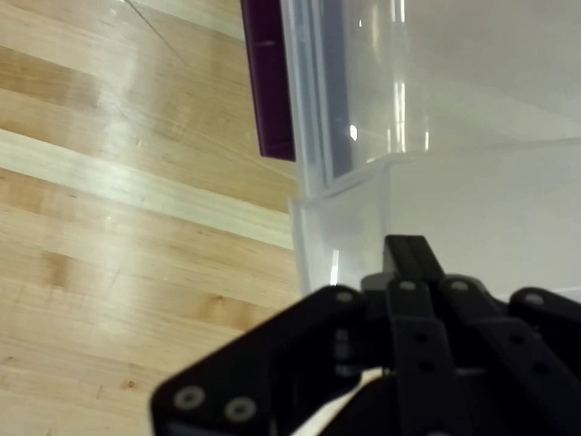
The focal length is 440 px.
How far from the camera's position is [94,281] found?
0.35m

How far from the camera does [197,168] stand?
322mm

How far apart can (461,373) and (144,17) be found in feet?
0.94

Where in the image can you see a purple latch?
[268,79]

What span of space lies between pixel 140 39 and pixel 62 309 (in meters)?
0.21

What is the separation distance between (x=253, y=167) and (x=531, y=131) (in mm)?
207

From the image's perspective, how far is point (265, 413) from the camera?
0.09 m

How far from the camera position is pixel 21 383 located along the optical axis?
1.236 ft

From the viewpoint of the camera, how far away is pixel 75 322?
361 mm

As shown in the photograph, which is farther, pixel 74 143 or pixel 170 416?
pixel 74 143

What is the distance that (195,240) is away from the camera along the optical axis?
0.34 metres

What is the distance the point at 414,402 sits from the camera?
2.88 inches

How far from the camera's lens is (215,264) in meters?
0.34

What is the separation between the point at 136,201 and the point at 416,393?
0.950 feet

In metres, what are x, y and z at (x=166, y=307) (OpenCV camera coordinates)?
(-0.096, 0.070, 0.356)

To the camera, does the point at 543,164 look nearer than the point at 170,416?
No

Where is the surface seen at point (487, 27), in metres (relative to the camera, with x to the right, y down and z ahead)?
(0.135, -0.131, 0.294)

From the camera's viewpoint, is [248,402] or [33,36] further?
[33,36]
